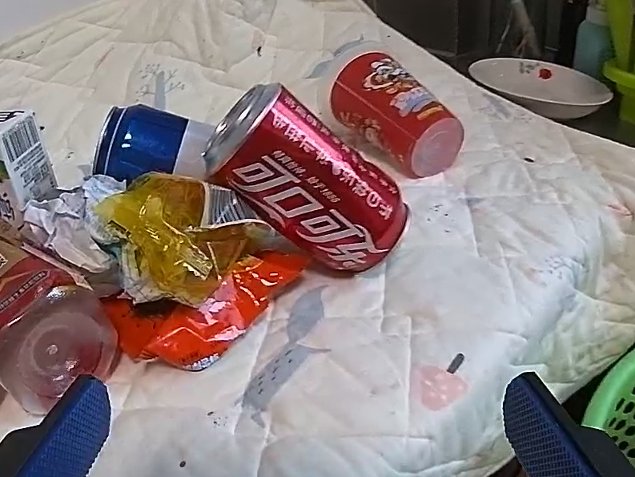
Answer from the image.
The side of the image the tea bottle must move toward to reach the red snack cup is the right.
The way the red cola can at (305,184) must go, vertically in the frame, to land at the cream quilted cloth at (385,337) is down.
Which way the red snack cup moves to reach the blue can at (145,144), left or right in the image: left.
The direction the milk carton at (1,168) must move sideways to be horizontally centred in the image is right.
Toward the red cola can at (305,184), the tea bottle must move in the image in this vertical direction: up.
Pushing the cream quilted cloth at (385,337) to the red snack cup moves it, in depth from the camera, farther
